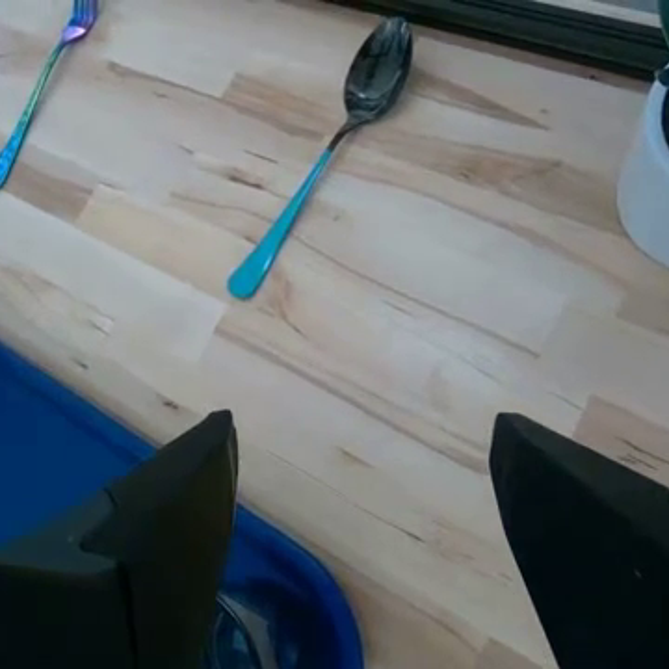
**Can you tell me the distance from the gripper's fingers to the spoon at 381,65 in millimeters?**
The Euclidean distance from the gripper fingertips to the spoon at 381,65 is 341 mm.

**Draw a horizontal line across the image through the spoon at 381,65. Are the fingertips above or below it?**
The fingertips appear below the spoon at 381,65 in the image.

